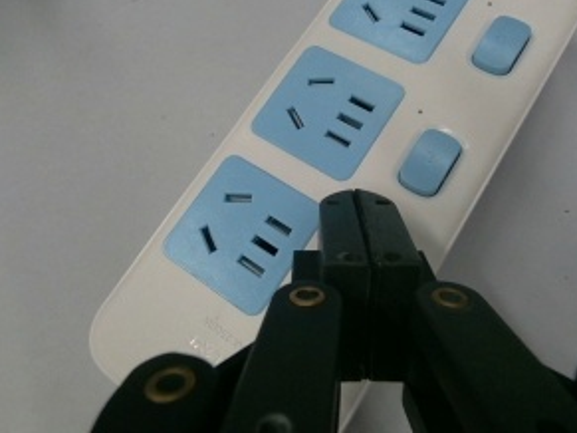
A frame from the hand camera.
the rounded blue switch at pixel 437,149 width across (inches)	0.4
